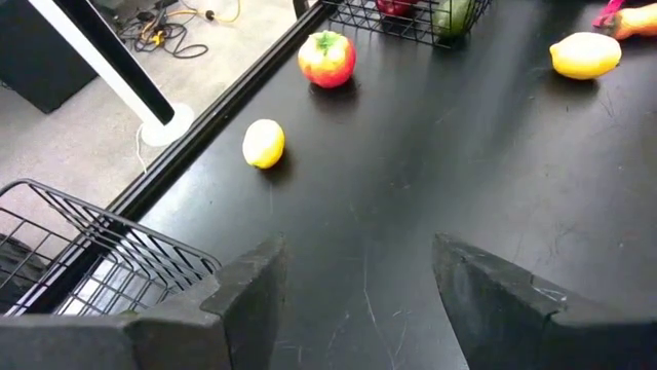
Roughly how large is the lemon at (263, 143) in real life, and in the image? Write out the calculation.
True size ≈ 6.3 cm
Endpoints: (263, 119), (263, 168)
Size in the image = 168 - 119 = 49 px
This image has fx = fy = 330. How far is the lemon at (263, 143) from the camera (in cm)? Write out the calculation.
Depth = focal length * true size / size in the image = 330 * 6.3 / 49 = 42.4 cm
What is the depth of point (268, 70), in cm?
54.1
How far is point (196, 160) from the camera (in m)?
0.468
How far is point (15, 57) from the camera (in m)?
1.875
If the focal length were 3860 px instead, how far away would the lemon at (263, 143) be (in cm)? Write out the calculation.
Depth = focal length * true size / size in the image = 3860 * 6.3 / 49 = 496.3 cm
